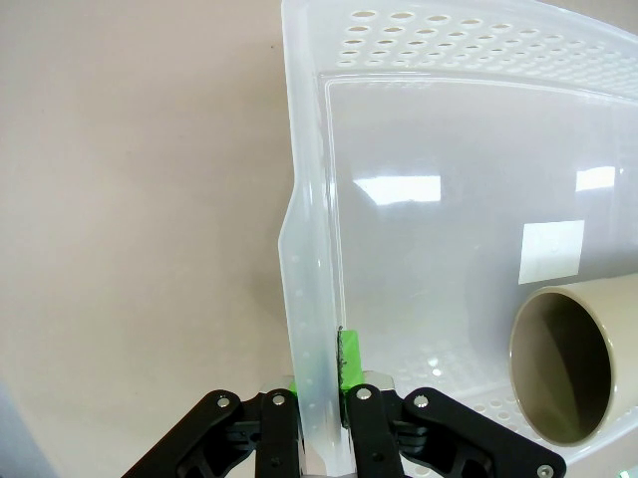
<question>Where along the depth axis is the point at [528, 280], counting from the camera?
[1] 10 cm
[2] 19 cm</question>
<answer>2</answer>
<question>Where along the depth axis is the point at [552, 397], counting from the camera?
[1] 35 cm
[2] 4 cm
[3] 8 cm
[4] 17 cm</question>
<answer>4</answer>
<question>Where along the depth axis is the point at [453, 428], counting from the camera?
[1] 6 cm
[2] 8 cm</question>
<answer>2</answer>
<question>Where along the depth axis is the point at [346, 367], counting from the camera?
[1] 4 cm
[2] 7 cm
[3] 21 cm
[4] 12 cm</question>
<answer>4</answer>
